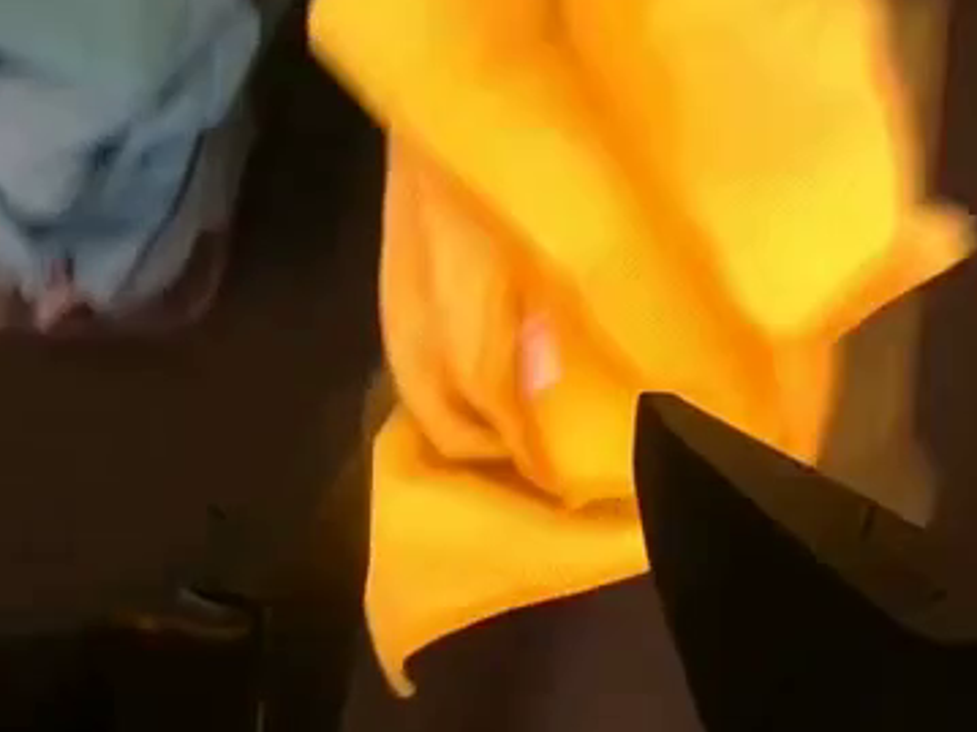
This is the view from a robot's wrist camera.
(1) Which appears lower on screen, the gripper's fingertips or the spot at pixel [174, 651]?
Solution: In the picture, the spot at pixel [174, 651] appears lower than the gripper's fingertips.
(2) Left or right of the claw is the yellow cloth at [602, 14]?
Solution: The yellow cloth at [602, 14]? right.
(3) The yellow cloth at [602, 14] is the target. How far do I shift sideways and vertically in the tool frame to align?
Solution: You'd move 3.7 centimeters right and 3.8 centimeters up.
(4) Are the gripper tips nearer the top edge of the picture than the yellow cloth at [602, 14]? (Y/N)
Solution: N.
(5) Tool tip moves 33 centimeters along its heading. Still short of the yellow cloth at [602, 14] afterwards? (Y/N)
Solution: N
